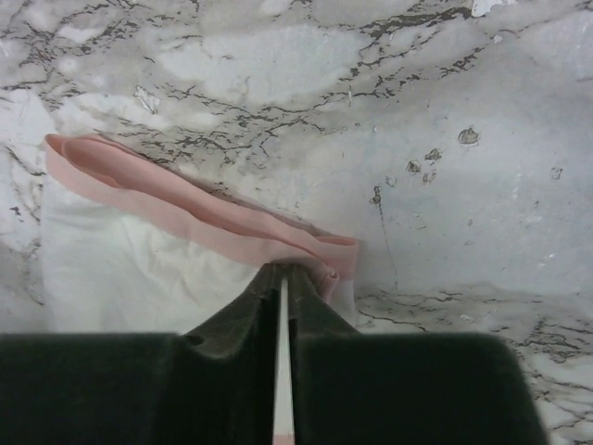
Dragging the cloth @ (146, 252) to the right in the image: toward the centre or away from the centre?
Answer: toward the centre
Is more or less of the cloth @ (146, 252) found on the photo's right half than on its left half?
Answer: less
